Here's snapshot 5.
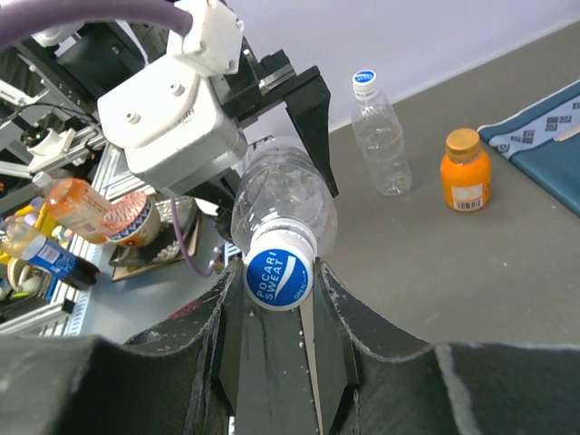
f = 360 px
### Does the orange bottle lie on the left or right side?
right

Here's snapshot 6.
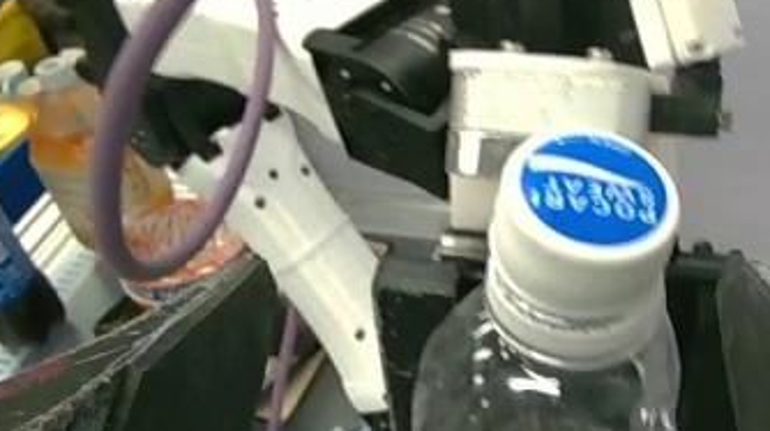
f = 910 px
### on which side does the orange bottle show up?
left

